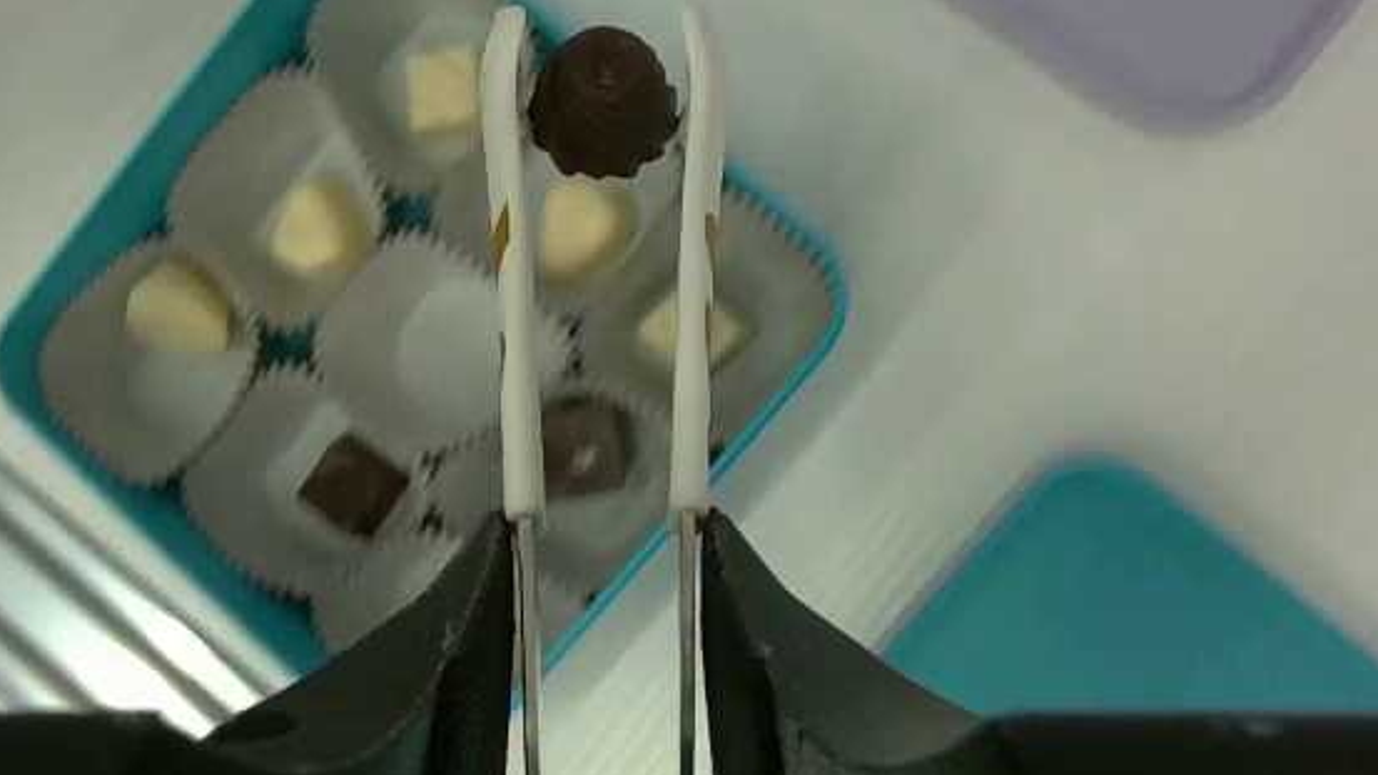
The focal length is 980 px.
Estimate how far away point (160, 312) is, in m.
0.303
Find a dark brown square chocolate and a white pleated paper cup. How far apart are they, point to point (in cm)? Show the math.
Dark brown square chocolate: pixel (352, 484), depth: about 30.6 cm
White pleated paper cup: pixel (140, 404), depth: about 31.8 cm
Gap in the image plane: about 7.8 cm
Depth gap = 31.8 - 30.6 = 1.2 cm
Total distance = sqrt(gap in the image plane^2 + depth gap^2) = sqrt(7.8^2 + 1.2^2) = 7.9 cm
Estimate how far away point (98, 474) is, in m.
0.283
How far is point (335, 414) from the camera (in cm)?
30.5
